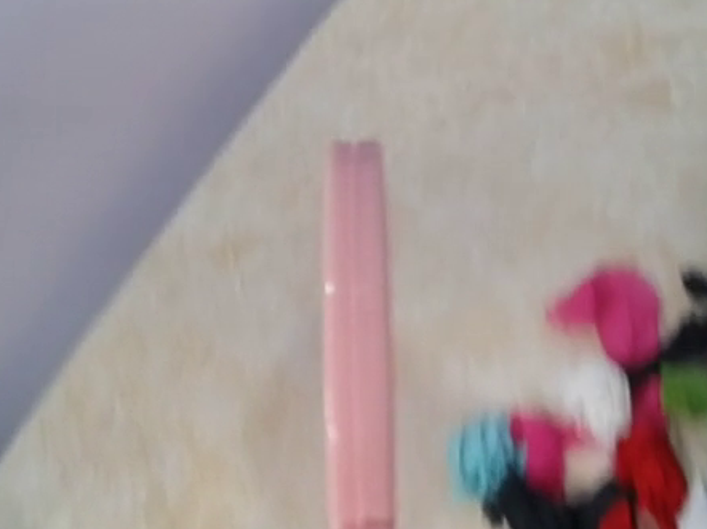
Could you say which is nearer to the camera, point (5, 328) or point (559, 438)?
point (559, 438)

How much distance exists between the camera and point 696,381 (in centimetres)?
34.0

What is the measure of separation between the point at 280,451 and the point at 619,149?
272mm

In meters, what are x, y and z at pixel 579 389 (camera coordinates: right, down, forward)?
(0.115, 0.063, 0.403)

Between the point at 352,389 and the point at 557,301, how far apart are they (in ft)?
1.086

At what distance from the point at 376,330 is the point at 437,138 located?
44.8cm

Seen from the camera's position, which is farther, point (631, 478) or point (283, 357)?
point (283, 357)

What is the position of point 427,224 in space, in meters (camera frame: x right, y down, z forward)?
(0.047, -0.025, 0.518)

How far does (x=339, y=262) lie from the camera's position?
0.420 ft

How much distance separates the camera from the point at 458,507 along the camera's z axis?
1.333ft

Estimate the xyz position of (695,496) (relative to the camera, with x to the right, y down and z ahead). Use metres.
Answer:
(0.149, 0.101, 0.333)

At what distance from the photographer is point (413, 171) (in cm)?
55.0

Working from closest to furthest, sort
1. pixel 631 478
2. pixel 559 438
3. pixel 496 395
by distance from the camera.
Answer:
pixel 631 478 → pixel 559 438 → pixel 496 395

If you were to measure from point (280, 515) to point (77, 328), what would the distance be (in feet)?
1.105

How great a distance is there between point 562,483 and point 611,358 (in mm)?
67

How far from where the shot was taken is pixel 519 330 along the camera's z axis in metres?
0.442

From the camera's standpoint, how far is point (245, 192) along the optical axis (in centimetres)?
63.9

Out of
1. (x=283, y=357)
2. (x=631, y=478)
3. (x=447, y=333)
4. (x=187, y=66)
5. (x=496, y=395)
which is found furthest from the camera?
(x=187, y=66)

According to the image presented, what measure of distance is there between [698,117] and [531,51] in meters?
0.141

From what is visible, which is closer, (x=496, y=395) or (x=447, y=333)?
(x=496, y=395)

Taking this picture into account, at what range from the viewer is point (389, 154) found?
57.3 cm

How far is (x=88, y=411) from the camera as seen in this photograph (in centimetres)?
60.5

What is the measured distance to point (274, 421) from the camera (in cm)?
50.2
